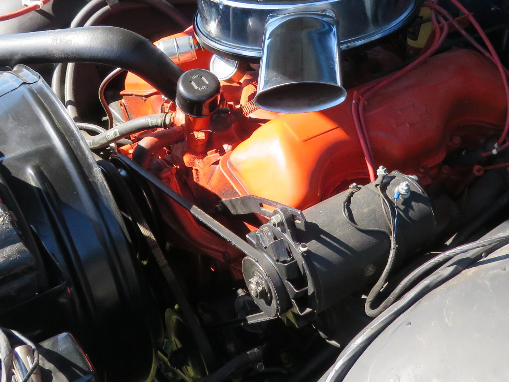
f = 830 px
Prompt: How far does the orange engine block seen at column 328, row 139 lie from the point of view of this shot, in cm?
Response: 131.6 centimetres

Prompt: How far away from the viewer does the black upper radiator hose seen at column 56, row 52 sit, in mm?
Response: 1350 millimetres

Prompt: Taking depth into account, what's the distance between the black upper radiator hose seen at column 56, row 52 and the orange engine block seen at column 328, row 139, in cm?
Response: 46.1 centimetres

